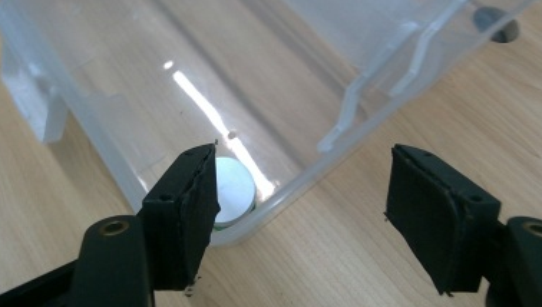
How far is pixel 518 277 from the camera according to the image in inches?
2.24

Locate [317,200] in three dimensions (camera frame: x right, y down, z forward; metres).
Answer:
(0.036, 0.036, 0.243)

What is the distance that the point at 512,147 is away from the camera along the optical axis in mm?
268

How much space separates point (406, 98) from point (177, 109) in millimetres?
205

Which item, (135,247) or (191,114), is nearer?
(135,247)

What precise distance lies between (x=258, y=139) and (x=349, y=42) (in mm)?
139

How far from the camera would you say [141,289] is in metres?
0.052

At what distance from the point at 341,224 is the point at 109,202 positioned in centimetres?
17.6

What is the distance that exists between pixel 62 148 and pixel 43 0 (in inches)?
6.61

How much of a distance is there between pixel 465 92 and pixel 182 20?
280 mm

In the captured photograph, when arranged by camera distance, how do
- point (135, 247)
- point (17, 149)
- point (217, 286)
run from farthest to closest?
point (17, 149), point (217, 286), point (135, 247)

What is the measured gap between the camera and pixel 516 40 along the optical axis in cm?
31.6

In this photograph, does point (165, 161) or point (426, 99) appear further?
point (426, 99)

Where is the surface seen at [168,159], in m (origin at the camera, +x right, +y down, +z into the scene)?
(-0.082, 0.005, 0.250)

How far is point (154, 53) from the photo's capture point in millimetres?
288

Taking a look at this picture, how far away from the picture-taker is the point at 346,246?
232 mm

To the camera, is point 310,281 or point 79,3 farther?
point 79,3

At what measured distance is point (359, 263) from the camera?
22.7 cm

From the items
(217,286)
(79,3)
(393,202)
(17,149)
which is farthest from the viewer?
(79,3)

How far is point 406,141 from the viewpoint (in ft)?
0.872

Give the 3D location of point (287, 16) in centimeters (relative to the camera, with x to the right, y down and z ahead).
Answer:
(1.7, -13.9, 31.2)

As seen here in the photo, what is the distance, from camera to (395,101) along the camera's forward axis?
0.280 metres

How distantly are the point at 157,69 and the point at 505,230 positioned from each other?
28.0 cm
